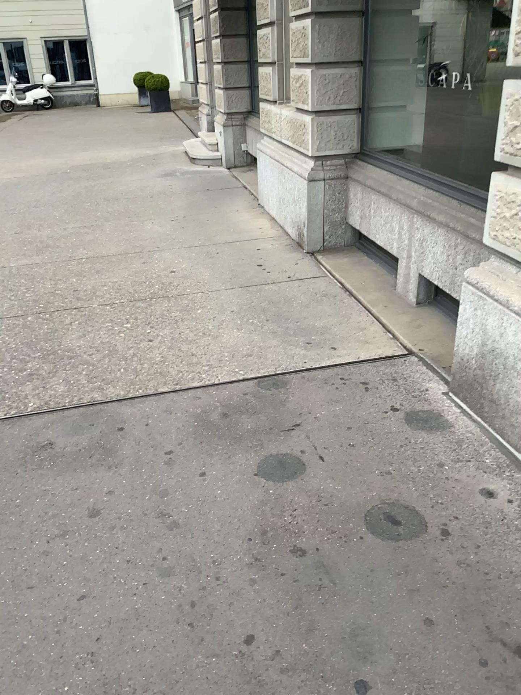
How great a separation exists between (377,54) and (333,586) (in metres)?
3.83

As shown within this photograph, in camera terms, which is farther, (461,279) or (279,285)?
(279,285)

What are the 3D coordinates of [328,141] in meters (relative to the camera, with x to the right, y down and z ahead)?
(0.52, -1.50, 4.39)

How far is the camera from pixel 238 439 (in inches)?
93.5

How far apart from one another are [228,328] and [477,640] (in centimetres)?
224

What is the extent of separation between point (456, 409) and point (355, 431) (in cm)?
45

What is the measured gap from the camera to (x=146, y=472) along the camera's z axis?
7.29ft

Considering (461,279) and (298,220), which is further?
(298,220)

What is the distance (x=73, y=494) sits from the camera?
7.01 ft

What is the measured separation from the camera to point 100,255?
187 inches

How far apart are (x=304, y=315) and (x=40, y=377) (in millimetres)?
1532

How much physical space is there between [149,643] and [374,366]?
5.71ft

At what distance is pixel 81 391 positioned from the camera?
2.89 metres

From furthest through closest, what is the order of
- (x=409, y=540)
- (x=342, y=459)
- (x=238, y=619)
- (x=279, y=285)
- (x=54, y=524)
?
1. (x=279, y=285)
2. (x=342, y=459)
3. (x=54, y=524)
4. (x=409, y=540)
5. (x=238, y=619)

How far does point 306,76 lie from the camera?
14.0ft

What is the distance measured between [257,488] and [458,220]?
1880 millimetres

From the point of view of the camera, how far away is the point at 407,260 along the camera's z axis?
3.64 meters

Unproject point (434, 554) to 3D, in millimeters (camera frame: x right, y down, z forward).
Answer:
(525, 642, 1742)

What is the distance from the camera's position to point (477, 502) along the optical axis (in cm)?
194

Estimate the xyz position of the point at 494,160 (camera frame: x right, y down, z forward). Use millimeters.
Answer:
(918, -703, 2273)

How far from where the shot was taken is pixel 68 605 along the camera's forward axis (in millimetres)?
1661

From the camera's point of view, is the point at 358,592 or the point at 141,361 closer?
the point at 358,592

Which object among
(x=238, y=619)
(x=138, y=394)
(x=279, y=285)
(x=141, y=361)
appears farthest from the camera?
(x=279, y=285)
